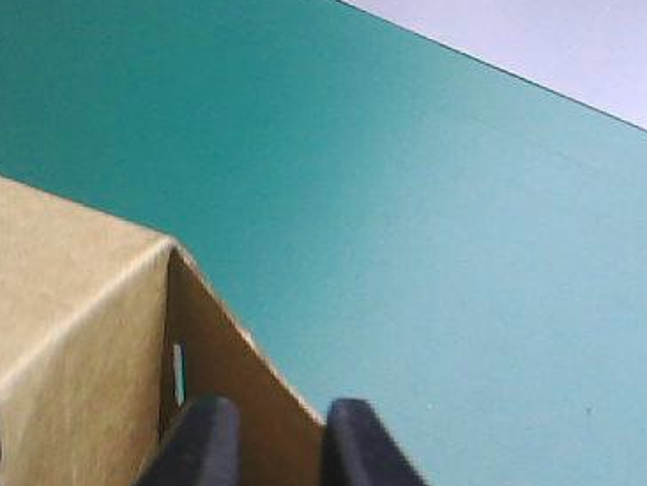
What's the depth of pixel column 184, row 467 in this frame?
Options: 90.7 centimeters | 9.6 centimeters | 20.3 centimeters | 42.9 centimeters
9.6 centimeters
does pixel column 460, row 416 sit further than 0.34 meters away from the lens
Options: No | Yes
Yes
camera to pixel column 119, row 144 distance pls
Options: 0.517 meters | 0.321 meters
0.517 meters
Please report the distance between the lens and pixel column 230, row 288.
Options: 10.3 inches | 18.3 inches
18.3 inches
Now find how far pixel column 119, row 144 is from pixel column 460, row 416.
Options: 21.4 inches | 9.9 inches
9.9 inches
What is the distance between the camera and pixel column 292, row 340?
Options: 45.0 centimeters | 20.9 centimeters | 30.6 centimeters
45.0 centimeters
